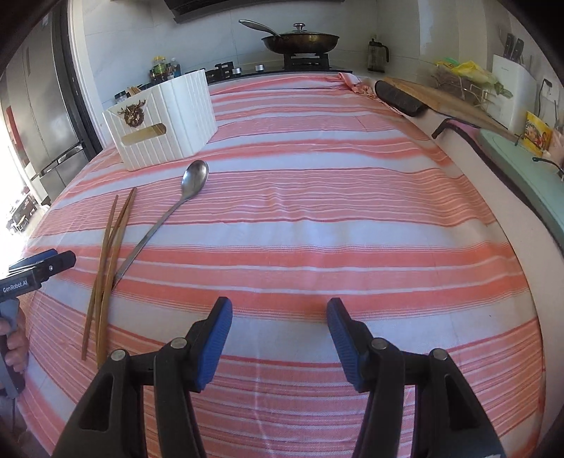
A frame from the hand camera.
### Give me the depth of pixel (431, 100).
About 21.5 cm

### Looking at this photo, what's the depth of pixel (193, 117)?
About 25.5 cm

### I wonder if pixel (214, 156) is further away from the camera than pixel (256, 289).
Yes

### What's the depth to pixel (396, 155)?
About 22.4 cm

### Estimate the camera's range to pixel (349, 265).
About 14.0 cm

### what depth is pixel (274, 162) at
About 23.7 cm

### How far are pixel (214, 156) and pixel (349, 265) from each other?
About 22.4 cm

